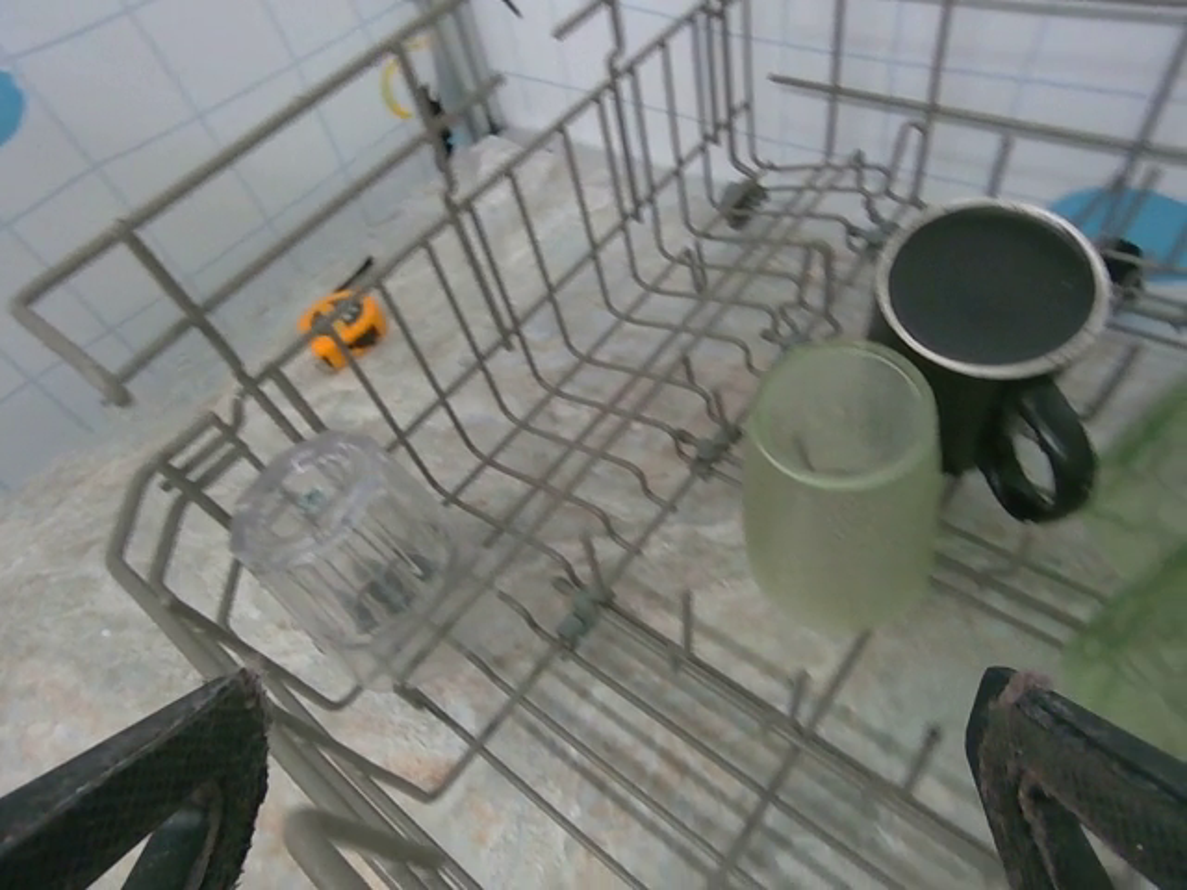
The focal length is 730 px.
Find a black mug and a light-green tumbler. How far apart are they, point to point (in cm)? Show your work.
Black mug: pixel (985, 306), depth ≈ 26.9 cm
Light-green tumbler: pixel (839, 483), depth ≈ 22.2 cm
Difference across the image ≈ 9.5 cm
Depth difference = 26.9 - 22.2 = 4.7 cm
Distance = √(difference across the image² + depth difference²) = √(9.5² + 4.7²) = 10.6 cm
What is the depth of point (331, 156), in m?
0.65
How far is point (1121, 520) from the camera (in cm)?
28.0
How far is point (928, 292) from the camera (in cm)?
27.4
